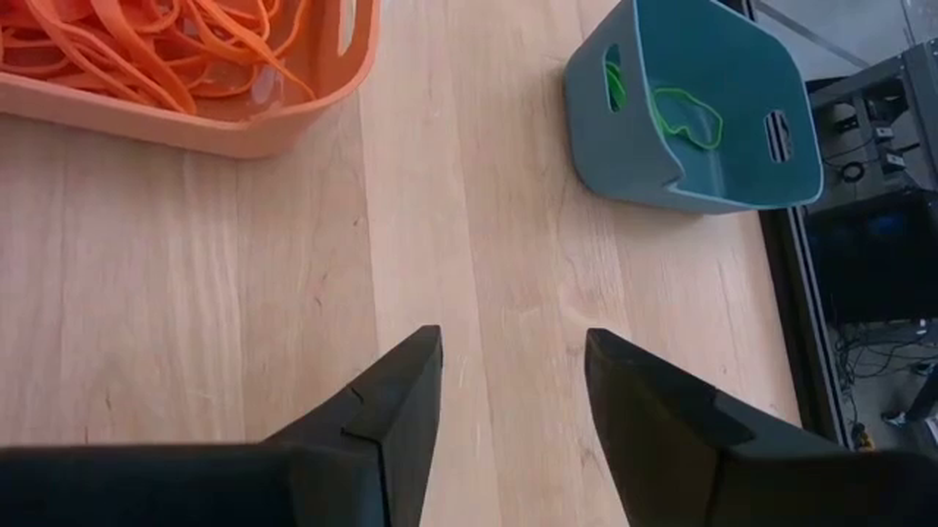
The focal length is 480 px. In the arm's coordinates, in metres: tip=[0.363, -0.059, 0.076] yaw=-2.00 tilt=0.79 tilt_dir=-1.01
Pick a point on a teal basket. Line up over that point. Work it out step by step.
Teal basket: pixel (695, 141)
Spot straight below the gripper: (390, 369)
Gap right in the picture ≈ 0.199 m
Gap up in the picture ≈ 0.152 m
Picture right, in the arm's axes = (cos(yaw), sin(yaw)) = (cos(-2.00), sin(-2.00)) = (-0.416, -0.909)
Picture up, in the arm's axes = (-sin(yaw), cos(yaw)) = (0.909, -0.416)
Move = gap right * picture right + gap up * picture up = 0.199 * (-0.416, -0.909) + 0.152 * (0.909, -0.416) = (0.055, -0.244) m
Goal = tip + move = (0.363, -0.059) + (0.055, -0.244) = (0.418, -0.303) m
Distance to move = sqrt(0.055^2 + (-0.244)^2) = 0.250 m
Lined up already (within 0.02 m)? 0.250 >= 0.02, so no
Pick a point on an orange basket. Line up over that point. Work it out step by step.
Orange basket: pixel (245, 126)
Spot straight below the gripper: (390, 369)
Gap right in the picture ≈ -0.062 m
Gap up in the picture ≈ 0.059 m
Picture right, in the arm's axes = (cos(yaw), sin(yaw)) = (cos(-2.00), sin(-2.00)) = (-0.416, -0.909)
Picture up, in the arm's axes = (-sin(yaw), cos(yaw)) = (0.909, -0.416)
Move = gap right * picture right + gap up * picture up = -0.062 * (-0.416, -0.909) + 0.059 * (0.909, -0.416) = (0.079, 0.032) m
Goal = tip + move = (0.363, -0.059) + (0.079, 0.032) = (0.442, -0.027) m
Distance to move = sqrt(0.079^2 + 0.032^2) = 0.085 m
Lined up already (within 0.02 m)? 0.085 >= 0.02, so no
